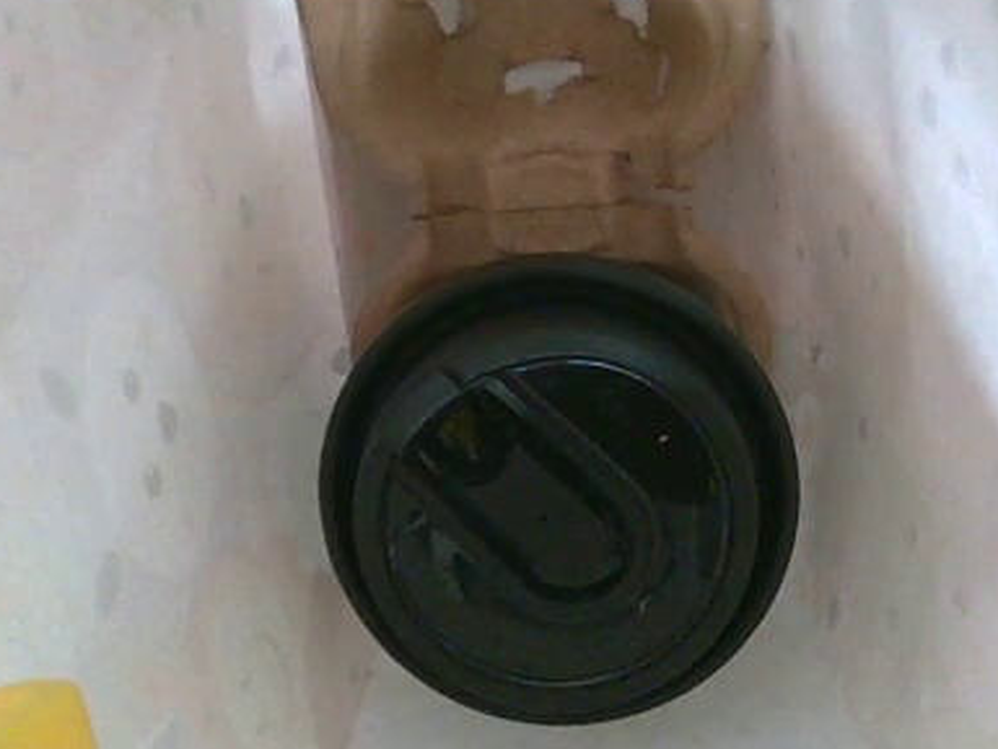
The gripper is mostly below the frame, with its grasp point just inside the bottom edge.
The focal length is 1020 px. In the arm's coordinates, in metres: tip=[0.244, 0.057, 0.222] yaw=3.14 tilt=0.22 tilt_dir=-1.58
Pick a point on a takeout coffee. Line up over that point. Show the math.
Takeout coffee: pixel (561, 522)
Going straight down, the gripper lands at: (554, 458)
Error right in the picture ≈ 0.001 m
Error up in the picture ≈ -0.011 m
Picture right, in the arm's axes = (cos(yaw), sin(yaw)) = (cos(3.14), sin(3.14)) = (-1.000, 0.002)
Picture up, in the arm's axes = (-sin(yaw), cos(yaw)) = (-0.002, -1.000)
Move = error right · picture right + error up · picture up = 0.001 · (-1.000, 0.002) + (-0.011) · (-0.002, -1.000) = (-0.001, 0.011) m
Target = tip + move = (0.244, 0.057) + (-0.001, 0.011) = (0.243, 0.068) m
Length of the move = √((-0.001)² + 0.011²) = 0.011 m
Lined up before the move (within 0.02 m)? 0.011 < 0.02, so yes
